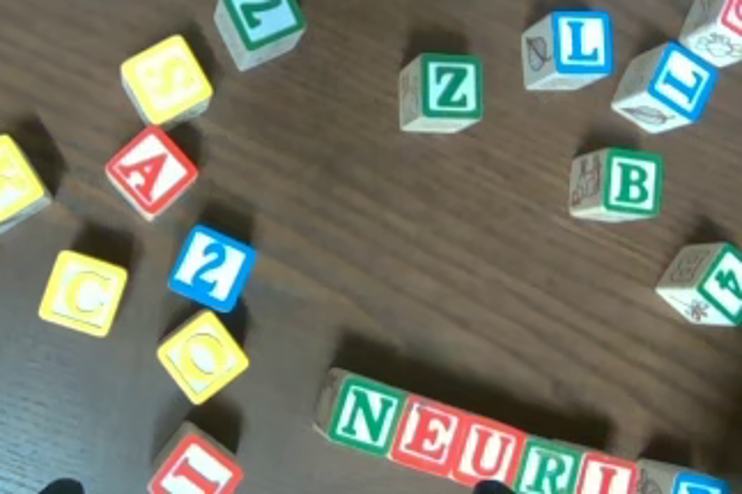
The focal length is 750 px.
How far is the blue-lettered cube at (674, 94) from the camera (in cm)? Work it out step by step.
Real size ≈ 4.2 cm
Edge pixels: (628, 67), (703, 112)
Size in pixels = √((703 - 628)² + (112 - 67)²) = 87 px
Depth = focal length × real size / size in pixels = 750 × 4.2 / 87 = 36.2 cm
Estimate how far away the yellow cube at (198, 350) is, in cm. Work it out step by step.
Real size ≈ 3.0 cm
Edge pixels: (180, 327), (223, 384)
Size in pixels = √((223 - 180)² + (384 - 327)²) = 71 px
Depth = focal length × real size / size in pixels = 750 × 3.0 / 71 = 31.7 cm
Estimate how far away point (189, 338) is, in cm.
31.7
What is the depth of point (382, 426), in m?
0.33
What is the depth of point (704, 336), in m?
0.39
